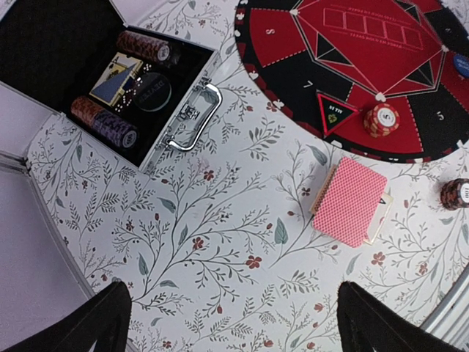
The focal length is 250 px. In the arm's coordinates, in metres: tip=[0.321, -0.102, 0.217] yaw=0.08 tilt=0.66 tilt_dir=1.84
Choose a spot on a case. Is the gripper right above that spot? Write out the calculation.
Case: pixel (56, 50)
Going straight down, the gripper lands at: (259, 248)
Error right in the picture ≈ -0.282 m
Error up in the picture ≈ 0.269 m
Picture right, in the arm's axes = (cos(yaw), sin(yaw)) = (cos(0.08), sin(0.08)) = (0.997, 0.080)
Picture up, in the arm's axes = (-sin(yaw), cos(yaw)) = (-0.080, 0.997)
Move = error right × picture right + error up × picture up = -0.282 × (0.997, 0.080) + 0.269 × (-0.080, 0.997) = (-0.303, 0.246) m
New position = tip + move = (0.321, -0.102) + (-0.303, 0.246) = (0.018, 0.144) m
Distance to move = √((-0.303)² + 0.246²) = 0.390 m
Lined up (within 0.02 m)? 0.390 ≥ 0.02, so no
